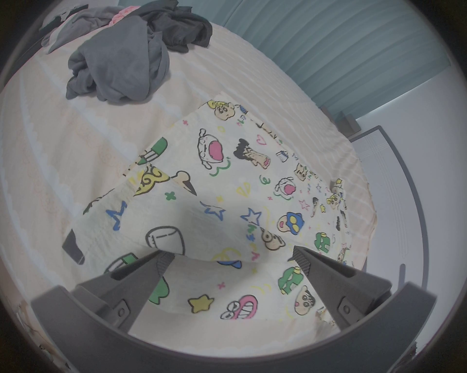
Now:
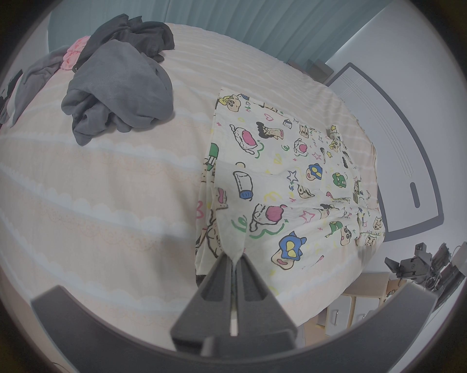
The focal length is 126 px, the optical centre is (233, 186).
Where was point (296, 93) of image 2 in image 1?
[312, 134]
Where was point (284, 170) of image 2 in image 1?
[244, 205]
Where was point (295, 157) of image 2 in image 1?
[272, 196]
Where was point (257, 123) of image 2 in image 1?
[241, 140]
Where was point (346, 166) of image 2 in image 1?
[338, 228]
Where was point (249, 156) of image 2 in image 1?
[203, 170]
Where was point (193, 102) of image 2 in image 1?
[178, 94]
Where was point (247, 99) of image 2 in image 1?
[244, 113]
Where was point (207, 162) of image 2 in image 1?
[143, 156]
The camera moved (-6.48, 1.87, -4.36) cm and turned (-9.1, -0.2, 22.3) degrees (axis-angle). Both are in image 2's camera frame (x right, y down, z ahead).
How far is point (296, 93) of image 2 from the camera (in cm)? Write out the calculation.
Same point in image 1: (312, 134)
Lens distortion: too large to triangulate
Estimated depth ≈ 42.0 cm
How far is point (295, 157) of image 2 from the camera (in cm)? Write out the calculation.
Same point in image 1: (272, 196)
Lens distortion: too large to triangulate
Estimated depth ≈ 22.1 cm
